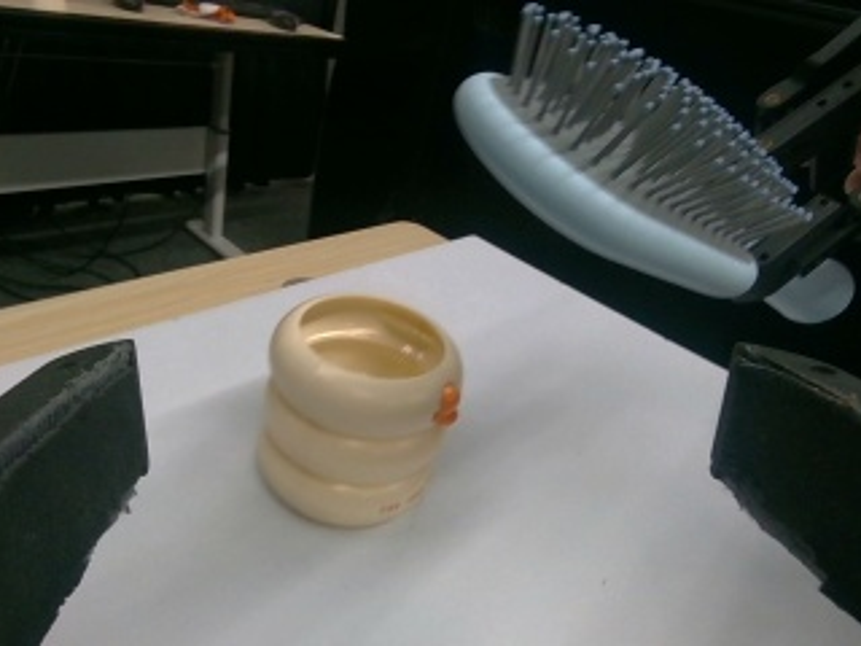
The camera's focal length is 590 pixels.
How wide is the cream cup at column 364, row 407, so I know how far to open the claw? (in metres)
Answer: roughly 0.095 metres
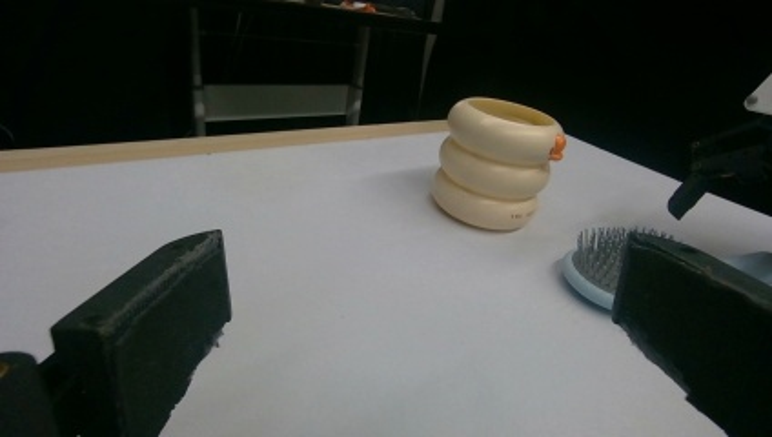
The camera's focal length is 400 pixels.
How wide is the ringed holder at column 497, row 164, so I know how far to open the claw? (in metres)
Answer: roughly 0.099 metres
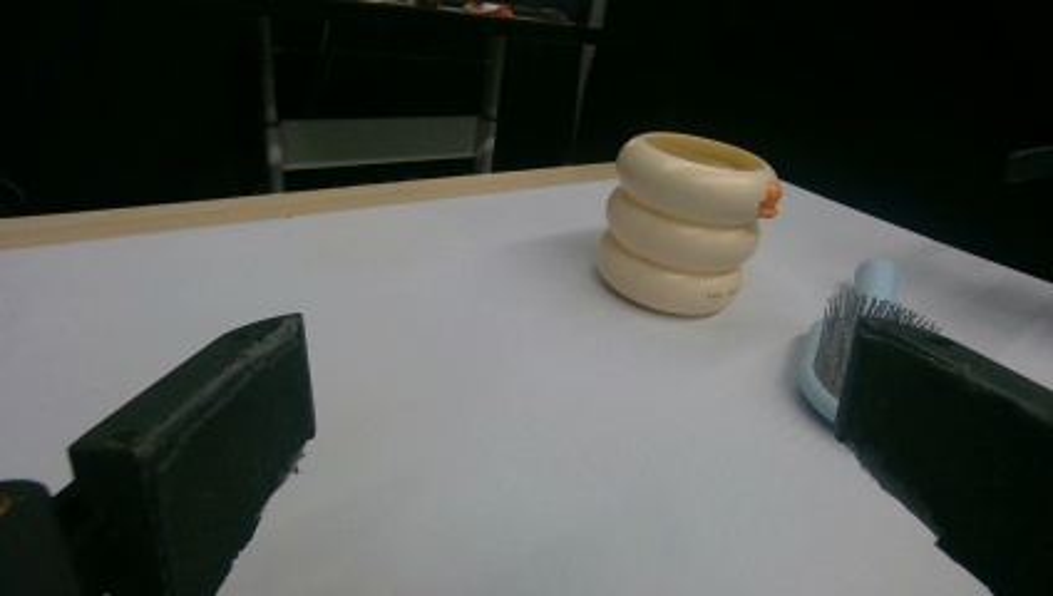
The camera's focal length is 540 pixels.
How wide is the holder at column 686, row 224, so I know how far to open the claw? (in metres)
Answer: roughly 0.098 metres
